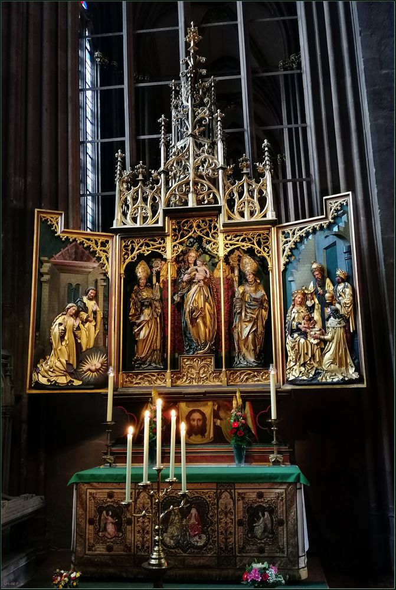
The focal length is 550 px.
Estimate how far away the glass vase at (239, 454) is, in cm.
629.3
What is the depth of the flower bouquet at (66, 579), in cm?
530.5
